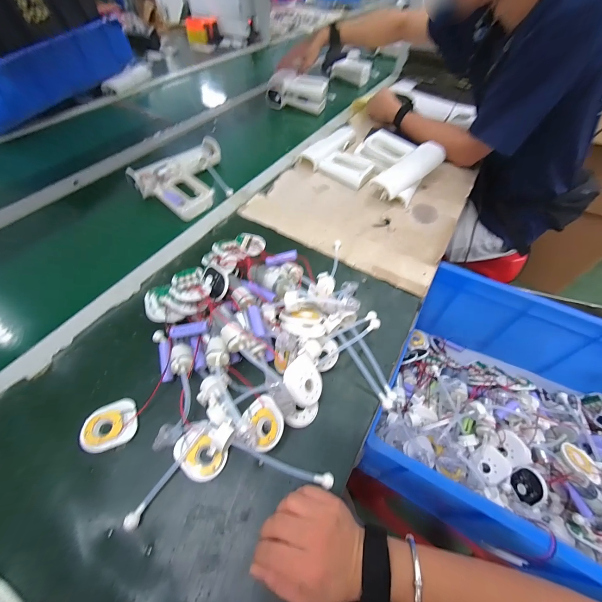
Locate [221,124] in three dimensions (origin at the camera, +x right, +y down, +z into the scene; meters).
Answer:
(-0.387, -0.853, 1.329)

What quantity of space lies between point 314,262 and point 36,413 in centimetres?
43.2

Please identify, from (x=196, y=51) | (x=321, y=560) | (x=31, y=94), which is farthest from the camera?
(x=196, y=51)

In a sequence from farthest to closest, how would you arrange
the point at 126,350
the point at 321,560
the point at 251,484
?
the point at 126,350 > the point at 251,484 > the point at 321,560

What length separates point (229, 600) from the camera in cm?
25.2

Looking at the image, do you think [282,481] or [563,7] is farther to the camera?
[563,7]

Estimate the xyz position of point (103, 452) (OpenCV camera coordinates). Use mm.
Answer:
(-223, 172, 311)

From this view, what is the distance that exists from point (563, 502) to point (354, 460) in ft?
1.308

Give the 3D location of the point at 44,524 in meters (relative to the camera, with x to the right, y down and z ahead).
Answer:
(-0.258, 0.224, 0.275)

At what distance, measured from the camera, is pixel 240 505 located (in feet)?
0.963

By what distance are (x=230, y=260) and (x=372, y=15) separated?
2.937ft

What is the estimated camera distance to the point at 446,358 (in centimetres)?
62.7

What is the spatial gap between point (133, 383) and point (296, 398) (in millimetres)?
221

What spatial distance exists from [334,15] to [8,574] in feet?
8.299

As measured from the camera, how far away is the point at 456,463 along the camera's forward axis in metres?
0.450

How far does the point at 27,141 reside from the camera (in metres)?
0.805

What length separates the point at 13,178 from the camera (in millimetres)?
772

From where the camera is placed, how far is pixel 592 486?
40.1 cm

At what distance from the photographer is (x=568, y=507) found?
0.427 meters

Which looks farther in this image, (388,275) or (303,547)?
(388,275)

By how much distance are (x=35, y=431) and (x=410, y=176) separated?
0.740m

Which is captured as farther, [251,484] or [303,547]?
[251,484]

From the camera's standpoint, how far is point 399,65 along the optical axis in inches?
41.45
